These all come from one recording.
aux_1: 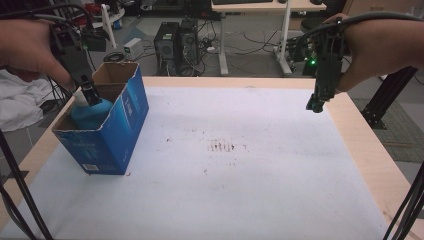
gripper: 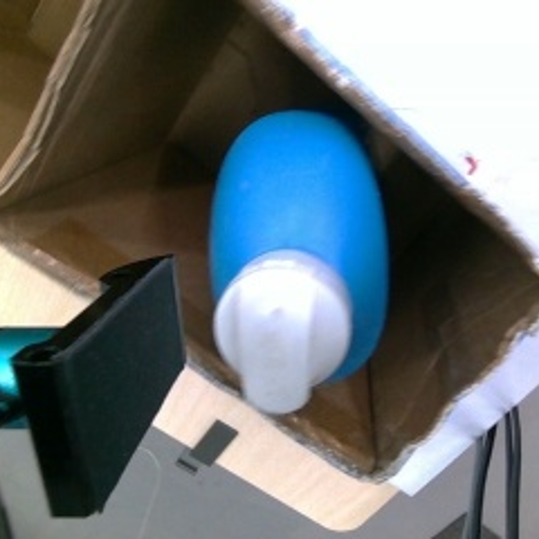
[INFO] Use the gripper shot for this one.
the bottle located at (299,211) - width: 5.2 centimeters
